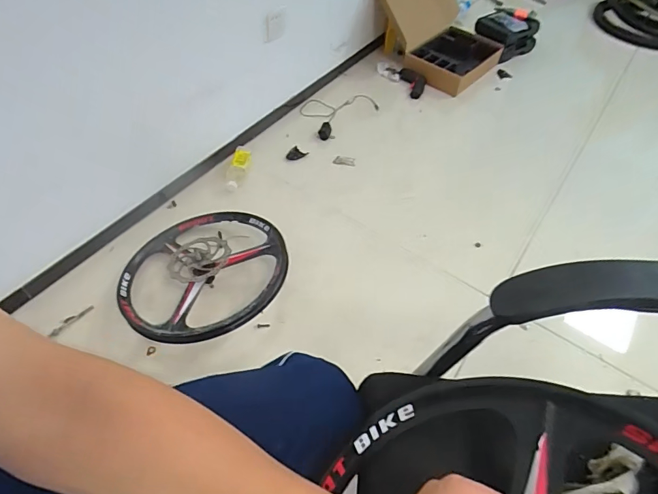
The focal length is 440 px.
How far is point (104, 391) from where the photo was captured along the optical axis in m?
0.25

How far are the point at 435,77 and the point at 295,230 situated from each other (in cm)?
94.6

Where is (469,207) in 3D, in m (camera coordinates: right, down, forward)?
(0.427, -0.121, 1.355)

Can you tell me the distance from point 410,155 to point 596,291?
130.0cm

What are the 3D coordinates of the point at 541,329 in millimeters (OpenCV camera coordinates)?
(522, 201, 1104)

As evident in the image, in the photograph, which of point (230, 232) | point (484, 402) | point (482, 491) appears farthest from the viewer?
point (230, 232)

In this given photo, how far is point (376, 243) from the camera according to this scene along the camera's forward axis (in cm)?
129.8

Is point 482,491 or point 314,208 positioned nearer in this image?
point 482,491

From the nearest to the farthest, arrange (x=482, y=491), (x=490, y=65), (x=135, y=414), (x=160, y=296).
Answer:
(x=135, y=414)
(x=482, y=491)
(x=160, y=296)
(x=490, y=65)

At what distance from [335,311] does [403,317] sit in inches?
7.40

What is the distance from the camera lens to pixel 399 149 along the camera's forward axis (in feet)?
5.35

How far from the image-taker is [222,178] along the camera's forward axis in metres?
1.32

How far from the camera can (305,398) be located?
18.81 inches

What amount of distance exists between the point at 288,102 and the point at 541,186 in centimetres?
91.0

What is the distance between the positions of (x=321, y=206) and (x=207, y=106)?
0.43m

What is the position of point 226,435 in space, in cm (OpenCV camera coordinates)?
(-6.7, 12.4, 28.9)

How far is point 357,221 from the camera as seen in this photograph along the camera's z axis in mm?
1330

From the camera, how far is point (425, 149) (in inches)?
64.58

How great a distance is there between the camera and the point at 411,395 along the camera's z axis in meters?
0.48

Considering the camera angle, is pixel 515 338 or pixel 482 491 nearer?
pixel 482 491

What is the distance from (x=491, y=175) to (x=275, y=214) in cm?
75.4

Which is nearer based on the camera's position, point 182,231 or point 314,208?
point 182,231

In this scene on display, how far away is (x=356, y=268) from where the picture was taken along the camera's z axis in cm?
126.8
